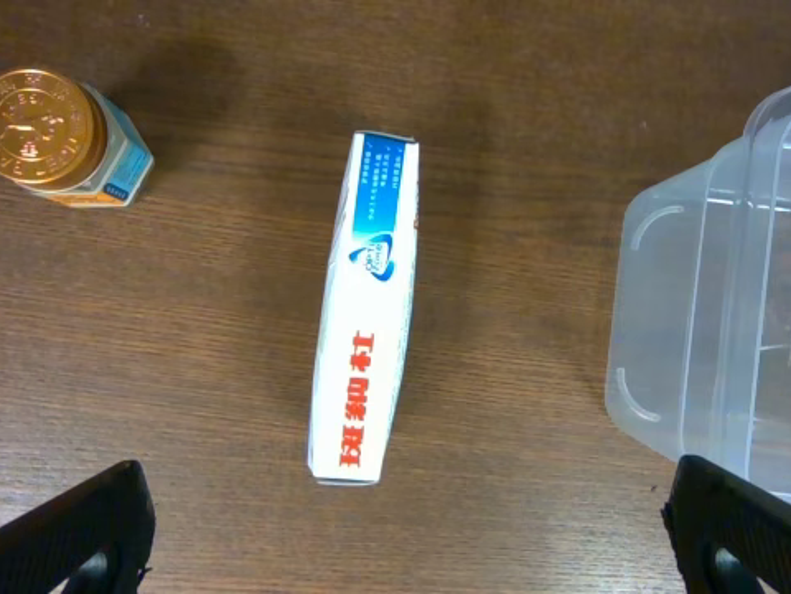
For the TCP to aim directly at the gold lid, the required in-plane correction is 12 cm left and 5 cm up.
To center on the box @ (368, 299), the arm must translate left.
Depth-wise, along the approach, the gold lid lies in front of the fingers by 11 cm.
